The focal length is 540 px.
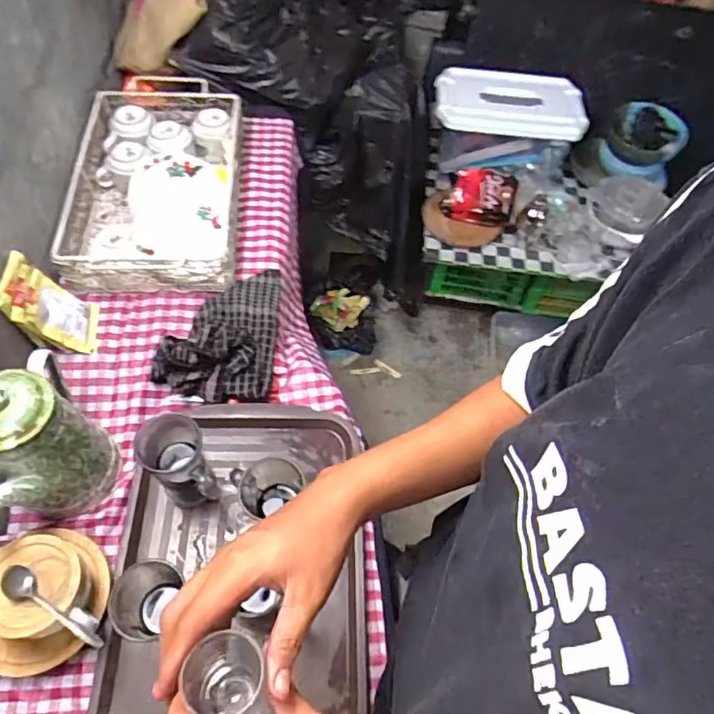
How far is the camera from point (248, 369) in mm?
812

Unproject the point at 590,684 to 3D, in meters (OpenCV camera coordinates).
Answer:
(0.102, 0.143, 0.237)

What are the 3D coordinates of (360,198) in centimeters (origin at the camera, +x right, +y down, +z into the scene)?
(0.8, -39.4, 135.9)

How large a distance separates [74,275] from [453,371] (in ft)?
3.956

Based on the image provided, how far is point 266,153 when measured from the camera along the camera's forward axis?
1.083m

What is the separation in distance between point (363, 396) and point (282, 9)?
1033 mm

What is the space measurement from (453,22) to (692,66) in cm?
72.5

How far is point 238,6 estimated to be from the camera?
1.056m

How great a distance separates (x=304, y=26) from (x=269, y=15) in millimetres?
100

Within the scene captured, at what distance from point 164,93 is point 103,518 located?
0.769m

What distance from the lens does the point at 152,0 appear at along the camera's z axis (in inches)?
43.02

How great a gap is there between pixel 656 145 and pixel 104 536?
5.290 ft

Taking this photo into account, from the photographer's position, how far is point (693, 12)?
60.93 inches

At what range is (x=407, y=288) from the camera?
5.695 ft

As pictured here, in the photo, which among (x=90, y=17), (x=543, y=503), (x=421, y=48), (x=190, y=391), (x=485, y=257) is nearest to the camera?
(x=543, y=503)

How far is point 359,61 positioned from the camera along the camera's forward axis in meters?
1.301

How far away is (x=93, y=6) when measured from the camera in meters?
1.054

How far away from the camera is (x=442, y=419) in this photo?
1.426 ft

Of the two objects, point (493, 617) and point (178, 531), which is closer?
point (493, 617)

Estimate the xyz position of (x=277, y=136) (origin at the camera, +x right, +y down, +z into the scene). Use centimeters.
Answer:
(-16.1, -44.7, 110.5)

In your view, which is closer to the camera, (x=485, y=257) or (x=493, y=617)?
(x=493, y=617)

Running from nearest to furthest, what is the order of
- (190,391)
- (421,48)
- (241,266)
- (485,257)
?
(190,391), (241,266), (485,257), (421,48)
